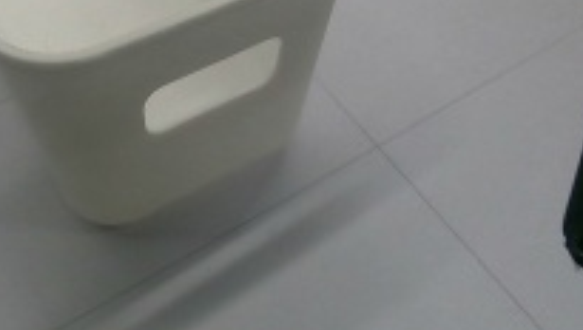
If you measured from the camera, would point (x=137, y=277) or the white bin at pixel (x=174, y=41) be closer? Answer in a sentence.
Of point (x=137, y=277) and the white bin at pixel (x=174, y=41), nearest the camera position is the white bin at pixel (x=174, y=41).
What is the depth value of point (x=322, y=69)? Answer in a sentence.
The range from the camera to point (x=322, y=69) is 25 centimetres.
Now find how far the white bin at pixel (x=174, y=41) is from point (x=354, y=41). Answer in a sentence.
The 3D distance between point (x=354, y=41) and the white bin at pixel (x=174, y=41) comes to 14 centimetres.
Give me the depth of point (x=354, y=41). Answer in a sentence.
The z-distance from the camera to point (x=354, y=41) is 26 centimetres.
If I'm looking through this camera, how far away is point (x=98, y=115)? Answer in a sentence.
The z-distance from the camera to point (x=98, y=115) is 14 centimetres.
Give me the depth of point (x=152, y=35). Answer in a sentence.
The camera sees point (x=152, y=35) at a depth of 13 centimetres.
